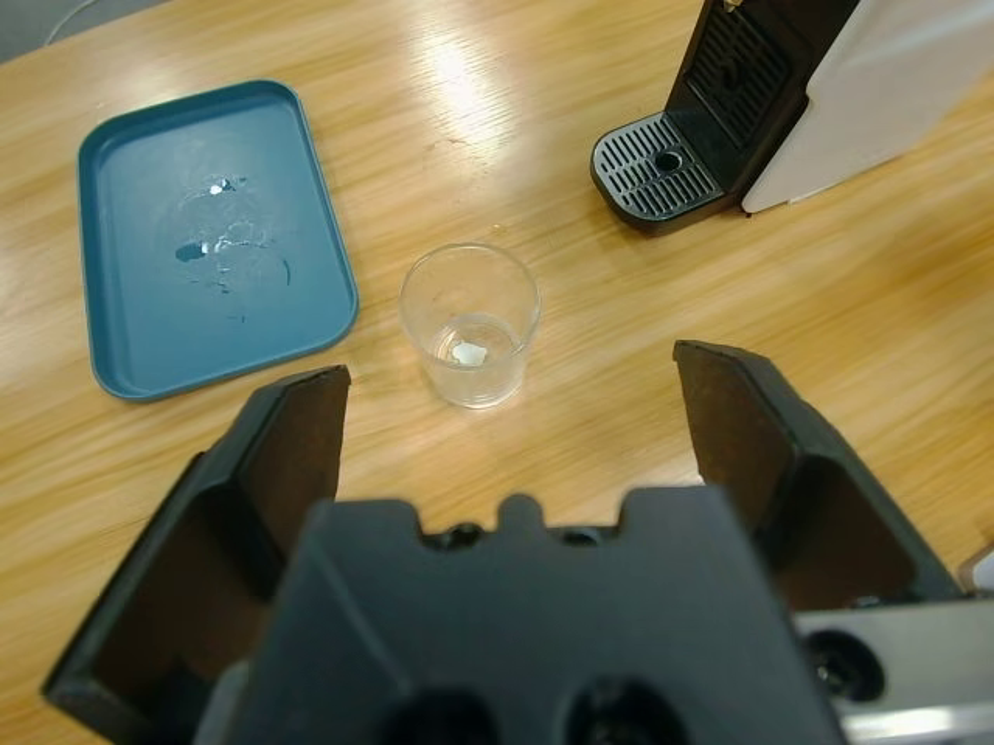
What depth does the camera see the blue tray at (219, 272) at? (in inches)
12.6
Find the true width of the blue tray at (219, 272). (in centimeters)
17.1
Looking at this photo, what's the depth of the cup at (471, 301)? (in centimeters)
29.9
